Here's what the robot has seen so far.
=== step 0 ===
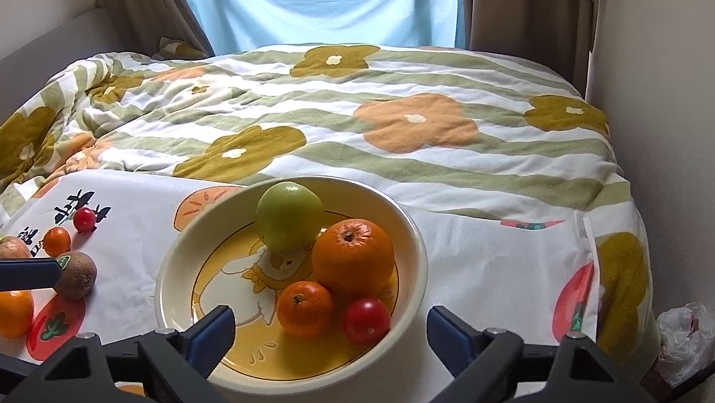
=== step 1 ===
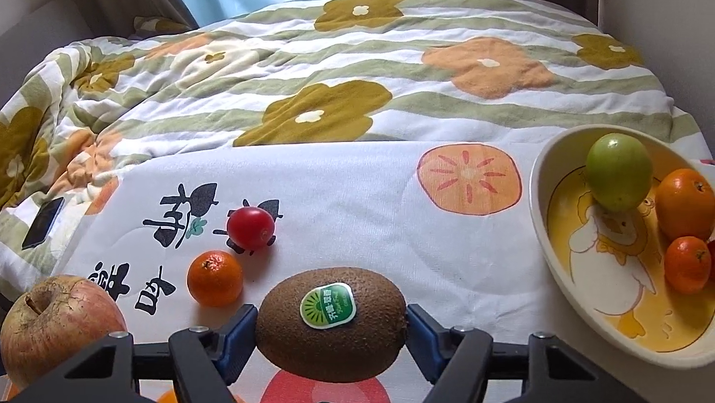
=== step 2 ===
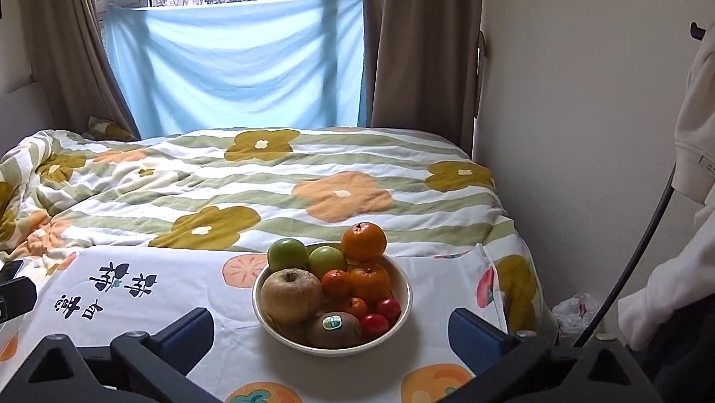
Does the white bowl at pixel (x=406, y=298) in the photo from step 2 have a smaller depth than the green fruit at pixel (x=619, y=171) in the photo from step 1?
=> No
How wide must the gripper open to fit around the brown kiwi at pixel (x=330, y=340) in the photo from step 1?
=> 5.1 centimeters
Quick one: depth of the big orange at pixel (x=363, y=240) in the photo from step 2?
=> 46.9 centimeters
